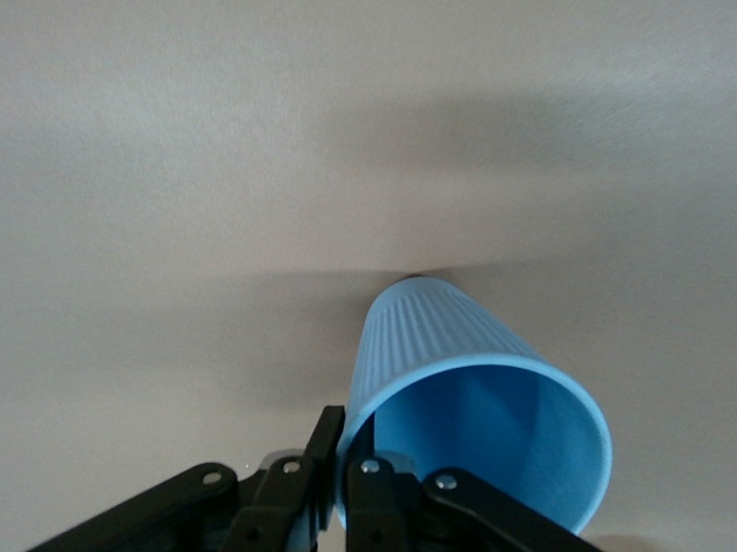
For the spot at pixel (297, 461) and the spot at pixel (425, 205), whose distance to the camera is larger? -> the spot at pixel (425, 205)
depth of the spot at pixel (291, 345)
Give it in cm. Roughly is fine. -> approx. 25 cm
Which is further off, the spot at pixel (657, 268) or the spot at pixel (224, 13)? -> the spot at pixel (657, 268)
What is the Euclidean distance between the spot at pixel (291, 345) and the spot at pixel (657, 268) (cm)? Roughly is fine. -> approx. 20 cm
